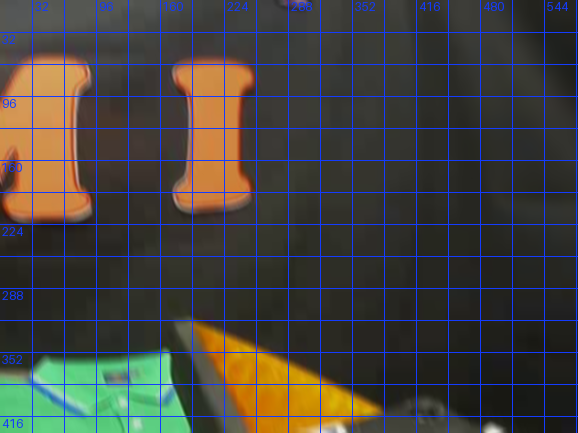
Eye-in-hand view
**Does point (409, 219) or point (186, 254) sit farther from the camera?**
point (409, 219)

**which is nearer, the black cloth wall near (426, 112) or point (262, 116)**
point (262, 116)

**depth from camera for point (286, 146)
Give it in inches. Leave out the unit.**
37.2

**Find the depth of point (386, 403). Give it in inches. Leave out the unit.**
49.6

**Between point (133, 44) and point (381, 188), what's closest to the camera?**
point (133, 44)

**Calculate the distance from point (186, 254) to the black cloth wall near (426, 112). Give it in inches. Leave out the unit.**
27.8

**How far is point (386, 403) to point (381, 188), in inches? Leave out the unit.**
28.2

